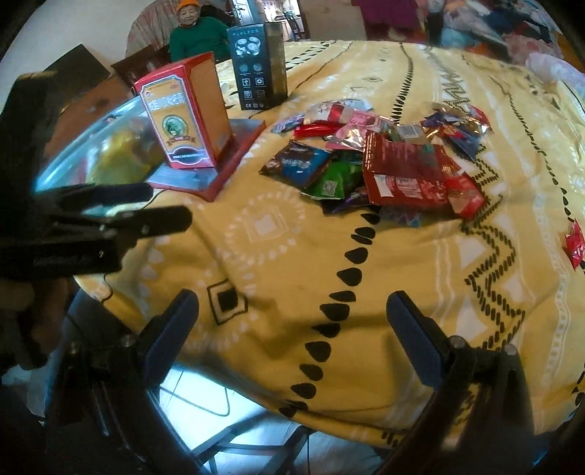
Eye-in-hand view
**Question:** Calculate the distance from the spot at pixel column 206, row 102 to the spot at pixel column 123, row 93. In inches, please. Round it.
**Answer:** around 47 in

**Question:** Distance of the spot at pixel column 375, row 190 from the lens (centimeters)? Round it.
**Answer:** around 18 cm

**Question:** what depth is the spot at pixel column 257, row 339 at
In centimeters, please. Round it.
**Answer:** around 15 cm

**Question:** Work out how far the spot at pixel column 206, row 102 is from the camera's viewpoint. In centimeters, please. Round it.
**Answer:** around 22 cm

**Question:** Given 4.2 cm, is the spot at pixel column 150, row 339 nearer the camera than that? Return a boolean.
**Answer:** false

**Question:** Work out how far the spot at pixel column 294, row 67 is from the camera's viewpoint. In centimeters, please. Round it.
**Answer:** around 56 cm

